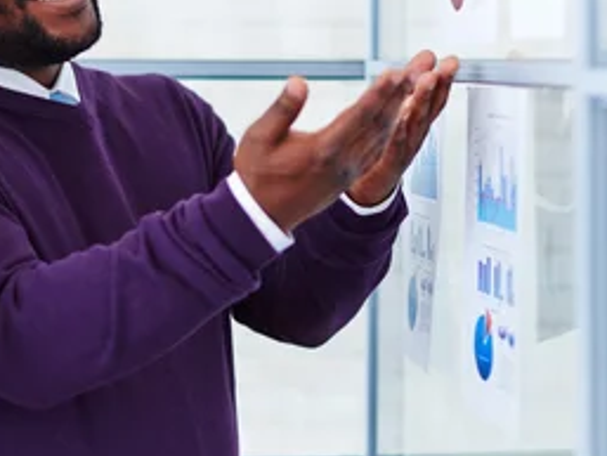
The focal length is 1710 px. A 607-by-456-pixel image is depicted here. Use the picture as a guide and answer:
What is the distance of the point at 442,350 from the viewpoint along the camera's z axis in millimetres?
2109

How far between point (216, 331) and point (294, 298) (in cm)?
12

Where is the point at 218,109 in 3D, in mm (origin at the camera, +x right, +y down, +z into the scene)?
(-129, -179, 2599)

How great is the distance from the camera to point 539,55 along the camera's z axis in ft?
5.35

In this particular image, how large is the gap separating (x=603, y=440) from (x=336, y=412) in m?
1.22

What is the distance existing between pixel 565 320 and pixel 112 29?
4.04 feet

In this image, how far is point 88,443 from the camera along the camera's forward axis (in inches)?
65.5

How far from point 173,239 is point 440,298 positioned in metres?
0.71

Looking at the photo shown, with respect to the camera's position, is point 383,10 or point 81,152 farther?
point 383,10

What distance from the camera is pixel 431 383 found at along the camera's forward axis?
7.20ft

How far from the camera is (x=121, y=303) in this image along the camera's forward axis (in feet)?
4.77

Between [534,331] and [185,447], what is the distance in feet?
1.20

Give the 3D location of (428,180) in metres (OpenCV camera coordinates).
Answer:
(0.16, -0.06, 2.14)

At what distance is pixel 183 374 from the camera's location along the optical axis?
1741mm

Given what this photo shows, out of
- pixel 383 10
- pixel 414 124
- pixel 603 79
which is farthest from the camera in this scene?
pixel 383 10

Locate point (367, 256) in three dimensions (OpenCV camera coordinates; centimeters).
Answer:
(7, 3, 185)

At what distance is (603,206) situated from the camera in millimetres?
1441

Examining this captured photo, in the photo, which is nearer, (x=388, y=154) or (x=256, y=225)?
(x=256, y=225)

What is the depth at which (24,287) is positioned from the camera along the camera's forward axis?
1.49 meters

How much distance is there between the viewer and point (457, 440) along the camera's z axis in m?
2.06

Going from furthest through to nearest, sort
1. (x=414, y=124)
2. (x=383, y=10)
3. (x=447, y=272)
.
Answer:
(x=383, y=10) > (x=447, y=272) > (x=414, y=124)

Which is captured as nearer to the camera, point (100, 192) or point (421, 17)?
point (100, 192)

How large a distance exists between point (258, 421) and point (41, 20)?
3.54 feet
